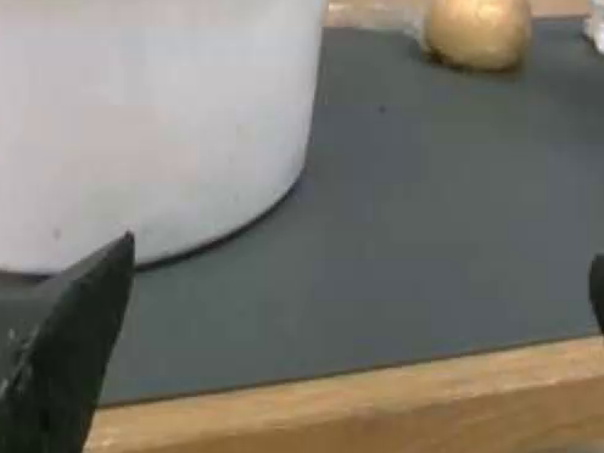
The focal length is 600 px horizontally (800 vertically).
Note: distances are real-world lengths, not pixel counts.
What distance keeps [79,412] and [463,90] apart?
33.6cm

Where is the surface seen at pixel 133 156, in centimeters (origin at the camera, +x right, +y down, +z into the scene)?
(-5.9, -1.8, 21.1)

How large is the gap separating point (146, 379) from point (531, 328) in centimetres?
13.3

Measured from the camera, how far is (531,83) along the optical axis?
40.5 cm

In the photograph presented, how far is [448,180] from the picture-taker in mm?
292

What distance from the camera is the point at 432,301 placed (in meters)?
0.220

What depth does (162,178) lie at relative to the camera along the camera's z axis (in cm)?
21.9

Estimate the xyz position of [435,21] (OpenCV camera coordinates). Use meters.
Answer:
(0.097, -0.111, 0.431)

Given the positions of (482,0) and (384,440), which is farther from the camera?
(482,0)

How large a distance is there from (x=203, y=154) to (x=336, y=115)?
0.151 metres

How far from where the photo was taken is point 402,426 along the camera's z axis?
0.190 meters

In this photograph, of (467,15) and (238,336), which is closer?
(238,336)

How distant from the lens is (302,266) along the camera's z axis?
23.8 centimetres

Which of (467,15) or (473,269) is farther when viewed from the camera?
(467,15)

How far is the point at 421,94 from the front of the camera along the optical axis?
0.388 metres

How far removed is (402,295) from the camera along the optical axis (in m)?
0.223

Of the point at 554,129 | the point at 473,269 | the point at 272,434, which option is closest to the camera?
the point at 272,434

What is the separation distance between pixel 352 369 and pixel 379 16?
37.5 cm

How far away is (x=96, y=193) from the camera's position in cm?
21.3

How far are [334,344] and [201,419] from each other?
0.161ft

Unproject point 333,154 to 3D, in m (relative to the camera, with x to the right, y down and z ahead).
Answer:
(0.017, -0.029, 0.317)

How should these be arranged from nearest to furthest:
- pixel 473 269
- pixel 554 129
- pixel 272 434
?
pixel 272 434
pixel 473 269
pixel 554 129

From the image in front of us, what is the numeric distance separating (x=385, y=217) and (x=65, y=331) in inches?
7.27
